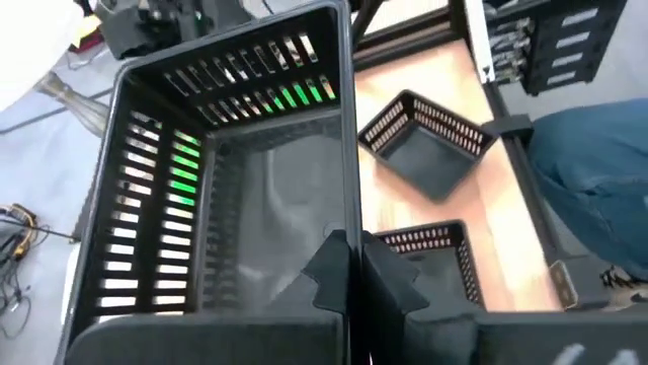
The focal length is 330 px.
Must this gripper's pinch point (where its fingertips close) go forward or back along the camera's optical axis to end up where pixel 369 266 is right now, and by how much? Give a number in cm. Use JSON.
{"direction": "back", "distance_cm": 2.8}

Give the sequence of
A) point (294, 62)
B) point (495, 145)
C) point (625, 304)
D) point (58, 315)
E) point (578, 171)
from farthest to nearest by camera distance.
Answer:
1. point (58, 315)
2. point (625, 304)
3. point (578, 171)
4. point (495, 145)
5. point (294, 62)

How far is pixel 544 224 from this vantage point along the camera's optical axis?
0.381 meters

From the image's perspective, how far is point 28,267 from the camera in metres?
1.960

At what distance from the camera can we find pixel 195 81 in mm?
160

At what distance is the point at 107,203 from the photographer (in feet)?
0.449

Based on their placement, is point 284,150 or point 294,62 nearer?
point 294,62

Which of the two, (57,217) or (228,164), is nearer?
(228,164)

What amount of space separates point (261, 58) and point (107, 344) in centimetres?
13.7

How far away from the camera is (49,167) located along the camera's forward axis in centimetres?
248.0

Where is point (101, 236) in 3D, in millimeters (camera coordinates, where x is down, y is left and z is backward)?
(21, 92, -132)

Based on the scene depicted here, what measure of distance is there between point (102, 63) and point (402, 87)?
3.486m

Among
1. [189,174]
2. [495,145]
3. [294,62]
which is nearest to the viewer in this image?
[294,62]

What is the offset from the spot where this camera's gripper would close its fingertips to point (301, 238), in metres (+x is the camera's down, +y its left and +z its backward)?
(0.007, 0.022, -0.050)

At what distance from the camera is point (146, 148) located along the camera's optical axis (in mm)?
155

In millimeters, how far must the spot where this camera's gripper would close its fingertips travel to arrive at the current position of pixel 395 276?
40

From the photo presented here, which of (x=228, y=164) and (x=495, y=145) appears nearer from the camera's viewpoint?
(x=228, y=164)

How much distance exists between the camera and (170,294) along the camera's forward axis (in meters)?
0.153

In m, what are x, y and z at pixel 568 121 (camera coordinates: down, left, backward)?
(-0.118, -0.439, -0.589)

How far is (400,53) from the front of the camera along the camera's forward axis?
1.911 ft

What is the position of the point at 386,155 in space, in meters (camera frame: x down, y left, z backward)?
(-0.046, -0.090, -0.499)

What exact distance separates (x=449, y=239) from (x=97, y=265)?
350 mm

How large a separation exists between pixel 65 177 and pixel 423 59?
269.9 cm

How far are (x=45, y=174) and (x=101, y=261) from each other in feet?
10.156

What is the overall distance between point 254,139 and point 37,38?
432 millimetres

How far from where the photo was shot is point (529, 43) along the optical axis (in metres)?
0.569

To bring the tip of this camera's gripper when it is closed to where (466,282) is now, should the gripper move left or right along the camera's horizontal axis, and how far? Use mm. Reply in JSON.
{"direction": "right", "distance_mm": 144}
